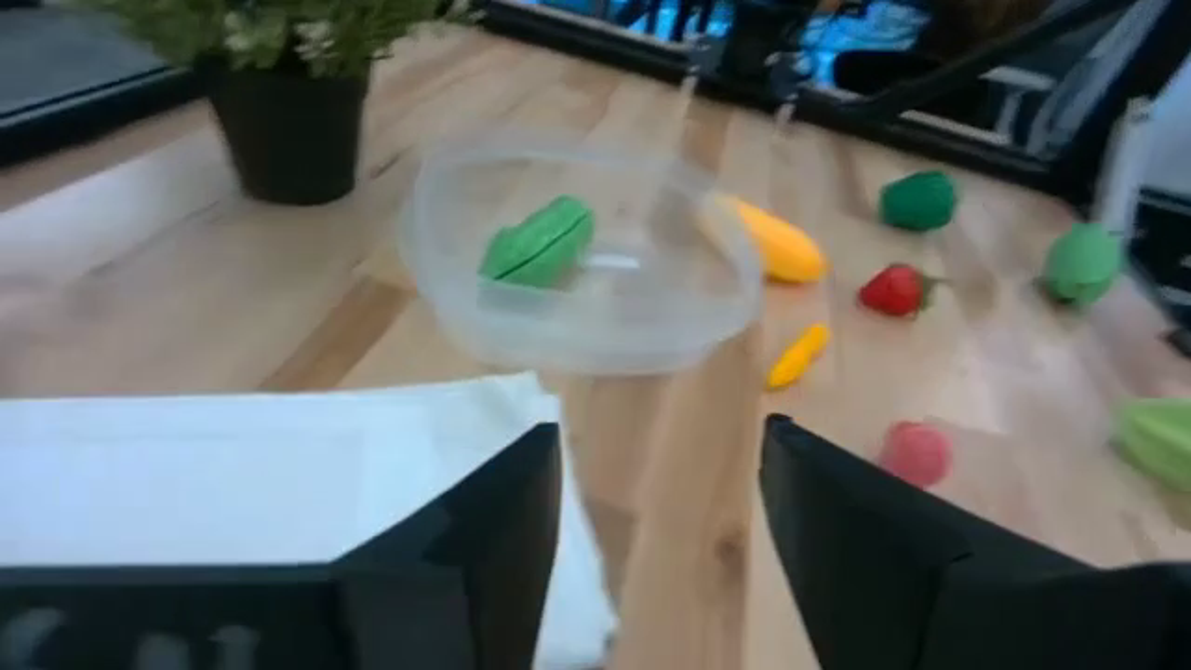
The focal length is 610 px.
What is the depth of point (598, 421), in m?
0.271
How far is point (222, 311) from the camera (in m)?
0.273
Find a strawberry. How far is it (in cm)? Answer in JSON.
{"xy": [896, 294], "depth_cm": 37.8}
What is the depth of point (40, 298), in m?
0.257
